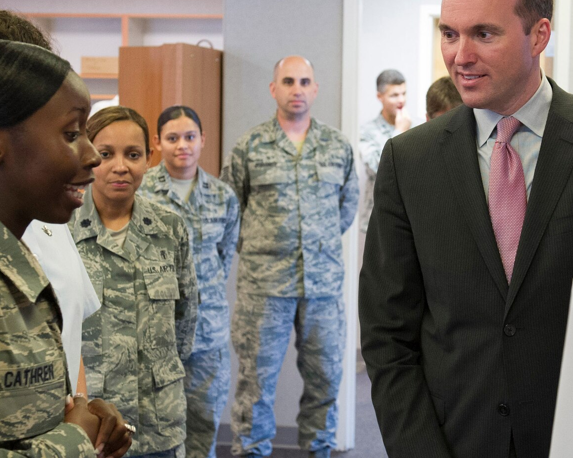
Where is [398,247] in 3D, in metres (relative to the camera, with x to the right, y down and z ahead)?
(0.19, 0.03, 1.59)

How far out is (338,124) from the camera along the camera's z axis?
484 cm

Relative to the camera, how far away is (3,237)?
3.57 ft

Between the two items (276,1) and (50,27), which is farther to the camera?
(50,27)

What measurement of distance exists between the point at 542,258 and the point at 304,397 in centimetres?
296

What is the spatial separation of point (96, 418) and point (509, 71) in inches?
32.8

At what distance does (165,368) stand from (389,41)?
18.4ft

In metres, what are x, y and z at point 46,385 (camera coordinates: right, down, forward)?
(-0.29, 0.19, 1.09)

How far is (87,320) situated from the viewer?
2.36 m

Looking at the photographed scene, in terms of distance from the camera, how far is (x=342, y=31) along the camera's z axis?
478 cm

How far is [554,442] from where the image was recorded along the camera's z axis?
2.79 ft

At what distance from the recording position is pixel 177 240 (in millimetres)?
2591

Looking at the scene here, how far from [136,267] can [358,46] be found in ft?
8.53

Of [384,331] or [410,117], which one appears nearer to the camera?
[384,331]

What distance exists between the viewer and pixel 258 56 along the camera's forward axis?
481cm

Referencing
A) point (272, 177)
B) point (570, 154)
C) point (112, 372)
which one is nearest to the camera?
point (570, 154)

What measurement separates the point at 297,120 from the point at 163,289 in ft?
6.61

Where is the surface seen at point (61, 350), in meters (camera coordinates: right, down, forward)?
(-0.29, 0.16, 1.15)

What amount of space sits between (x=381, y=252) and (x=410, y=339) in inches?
6.2

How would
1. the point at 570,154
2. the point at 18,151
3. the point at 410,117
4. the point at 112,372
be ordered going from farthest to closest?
1. the point at 410,117
2. the point at 112,372
3. the point at 570,154
4. the point at 18,151

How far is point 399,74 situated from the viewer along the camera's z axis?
21.7 ft

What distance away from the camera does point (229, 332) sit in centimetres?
381

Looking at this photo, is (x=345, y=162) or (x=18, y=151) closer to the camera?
(x=18, y=151)
